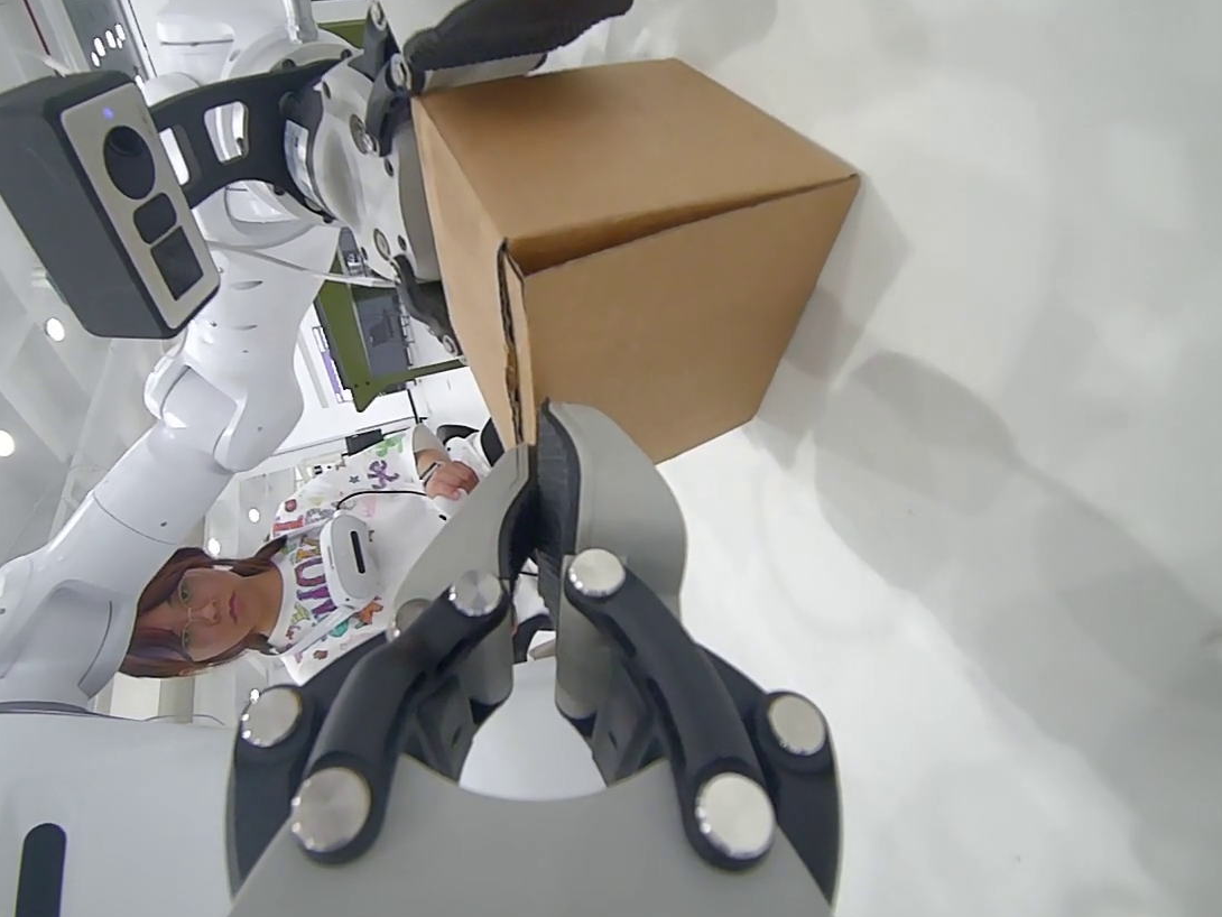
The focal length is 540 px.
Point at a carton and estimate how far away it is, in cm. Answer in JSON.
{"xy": [639, 242], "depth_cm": 10.2}
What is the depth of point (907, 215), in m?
0.103
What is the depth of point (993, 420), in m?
0.098
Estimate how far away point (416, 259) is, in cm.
18.8
